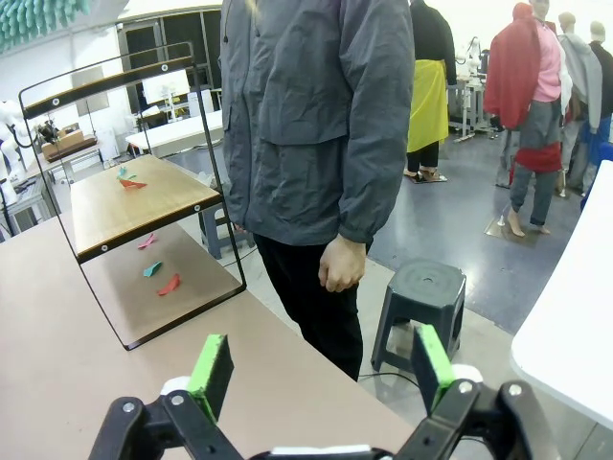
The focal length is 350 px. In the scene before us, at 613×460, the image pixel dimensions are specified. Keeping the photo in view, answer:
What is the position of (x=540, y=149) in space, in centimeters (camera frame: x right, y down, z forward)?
(141.9, -53.9, 171.8)

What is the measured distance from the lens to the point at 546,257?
5.753ft

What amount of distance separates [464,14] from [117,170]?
5.21 m

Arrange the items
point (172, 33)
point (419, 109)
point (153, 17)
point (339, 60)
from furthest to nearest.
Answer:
point (172, 33), point (153, 17), point (419, 109), point (339, 60)

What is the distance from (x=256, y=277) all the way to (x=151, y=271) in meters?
1.42

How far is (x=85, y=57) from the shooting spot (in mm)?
4343

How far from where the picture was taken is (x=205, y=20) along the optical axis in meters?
5.67

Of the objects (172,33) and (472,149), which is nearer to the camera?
(472,149)

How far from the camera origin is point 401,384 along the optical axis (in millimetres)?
1228

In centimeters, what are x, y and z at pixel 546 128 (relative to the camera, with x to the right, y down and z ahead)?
(142.9, -65.6, 164.4)

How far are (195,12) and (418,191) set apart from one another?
5.75 m

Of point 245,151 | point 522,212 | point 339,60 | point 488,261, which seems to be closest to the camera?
point 339,60

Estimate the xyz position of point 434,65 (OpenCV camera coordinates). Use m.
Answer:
(0.961, -1.313, 2.274)

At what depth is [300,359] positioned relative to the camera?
1.312 feet

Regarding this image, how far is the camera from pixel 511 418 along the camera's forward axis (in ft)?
0.25

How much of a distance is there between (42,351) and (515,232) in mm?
2375

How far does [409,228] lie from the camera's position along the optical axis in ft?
7.37

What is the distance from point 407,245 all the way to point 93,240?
1.92 meters

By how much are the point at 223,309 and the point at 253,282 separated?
58.10 inches

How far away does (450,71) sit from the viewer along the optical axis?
2.45m

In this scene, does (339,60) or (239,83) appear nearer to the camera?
(339,60)

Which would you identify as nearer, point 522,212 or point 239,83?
point 239,83

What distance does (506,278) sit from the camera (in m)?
1.67
